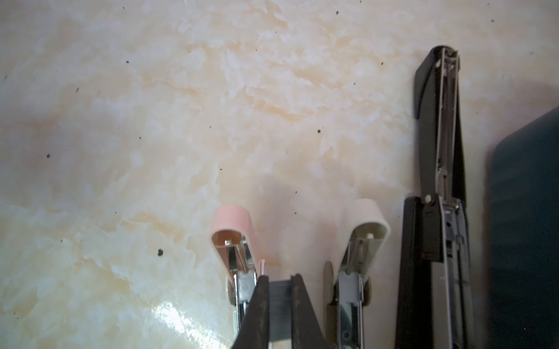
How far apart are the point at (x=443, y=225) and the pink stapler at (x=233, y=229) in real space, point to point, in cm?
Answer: 13.9 centimeters
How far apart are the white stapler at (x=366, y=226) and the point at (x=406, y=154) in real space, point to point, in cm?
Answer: 11.5 centimeters
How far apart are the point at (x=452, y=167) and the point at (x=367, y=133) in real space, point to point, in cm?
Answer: 7.0 centimeters
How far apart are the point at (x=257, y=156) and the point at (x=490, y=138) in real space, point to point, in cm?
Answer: 21.7 centimeters
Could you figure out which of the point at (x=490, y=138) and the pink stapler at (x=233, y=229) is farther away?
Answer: the point at (x=490, y=138)
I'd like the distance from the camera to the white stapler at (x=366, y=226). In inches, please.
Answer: 4.1 inches
